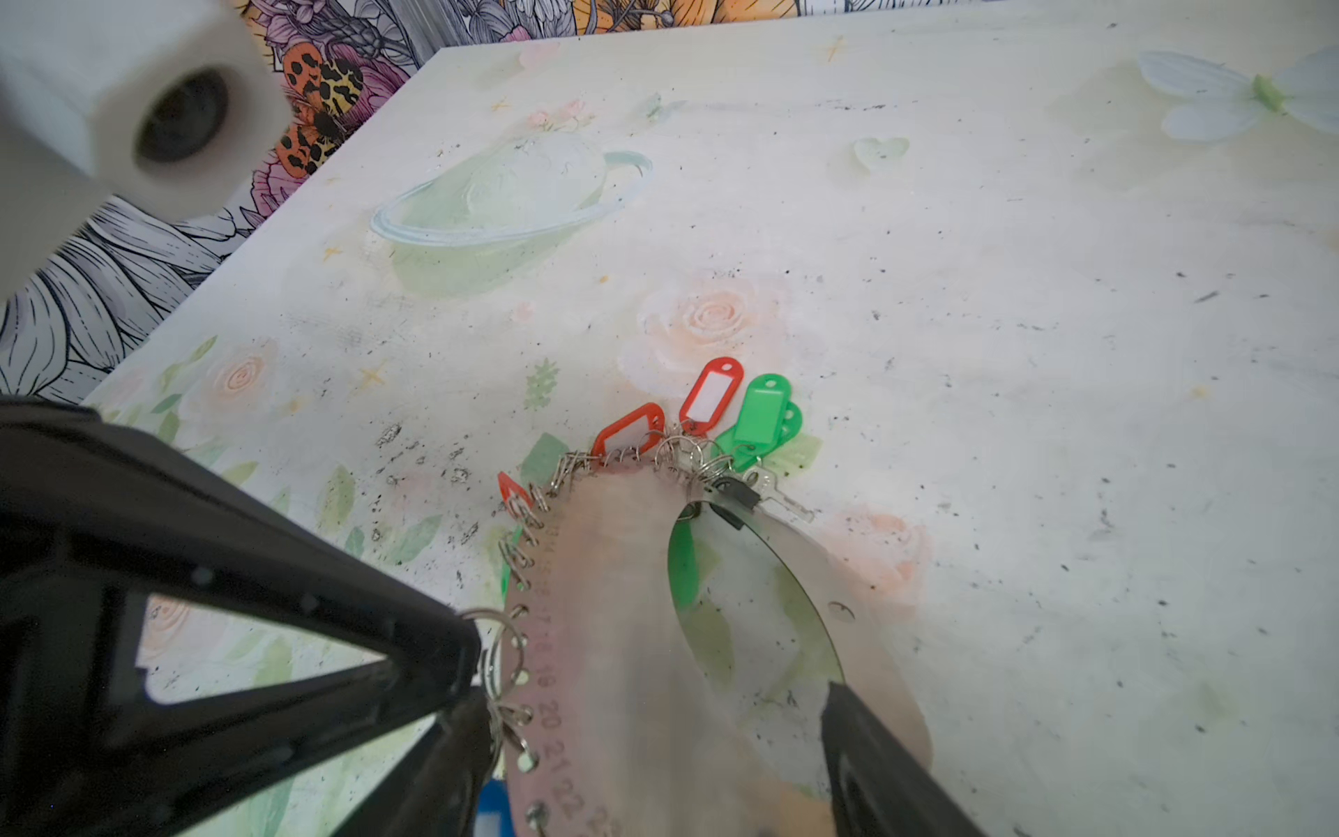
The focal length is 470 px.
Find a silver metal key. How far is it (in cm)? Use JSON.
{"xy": [760, 478], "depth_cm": 22.1}
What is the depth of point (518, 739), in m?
0.100
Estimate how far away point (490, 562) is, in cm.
23.8
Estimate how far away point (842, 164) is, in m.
0.309
